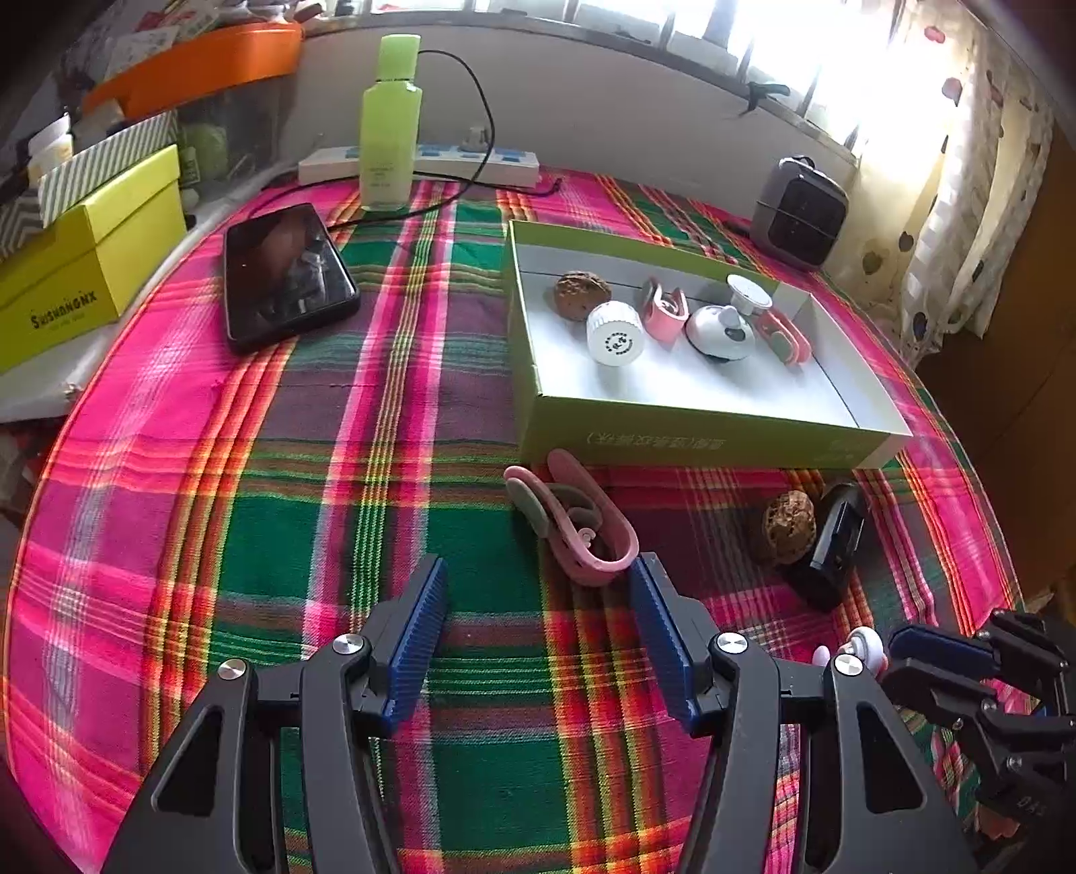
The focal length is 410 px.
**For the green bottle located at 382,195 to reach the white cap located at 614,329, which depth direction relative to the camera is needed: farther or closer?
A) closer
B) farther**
A) closer

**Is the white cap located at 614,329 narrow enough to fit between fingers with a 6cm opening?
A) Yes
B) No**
A) Yes

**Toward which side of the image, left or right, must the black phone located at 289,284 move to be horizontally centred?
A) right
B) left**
A) right

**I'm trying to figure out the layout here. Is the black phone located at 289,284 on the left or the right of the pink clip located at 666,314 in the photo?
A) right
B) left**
B) left

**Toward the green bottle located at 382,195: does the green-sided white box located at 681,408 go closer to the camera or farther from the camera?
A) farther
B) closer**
A) farther

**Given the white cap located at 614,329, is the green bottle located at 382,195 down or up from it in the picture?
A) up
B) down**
A) up

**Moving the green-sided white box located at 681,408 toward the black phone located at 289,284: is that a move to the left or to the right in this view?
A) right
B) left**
B) left

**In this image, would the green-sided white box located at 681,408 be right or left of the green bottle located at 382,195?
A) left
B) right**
B) right

